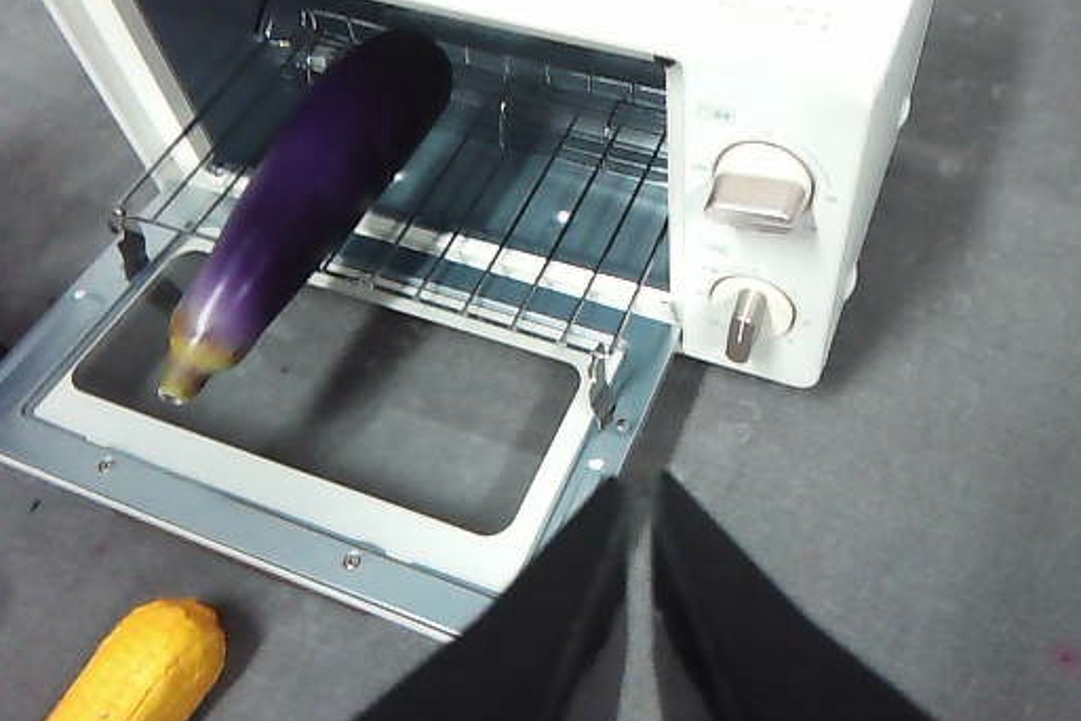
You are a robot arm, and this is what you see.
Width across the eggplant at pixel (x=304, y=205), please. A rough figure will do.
5 cm.
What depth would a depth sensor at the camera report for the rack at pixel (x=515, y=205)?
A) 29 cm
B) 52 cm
B
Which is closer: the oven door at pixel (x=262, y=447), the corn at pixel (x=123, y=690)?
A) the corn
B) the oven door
A
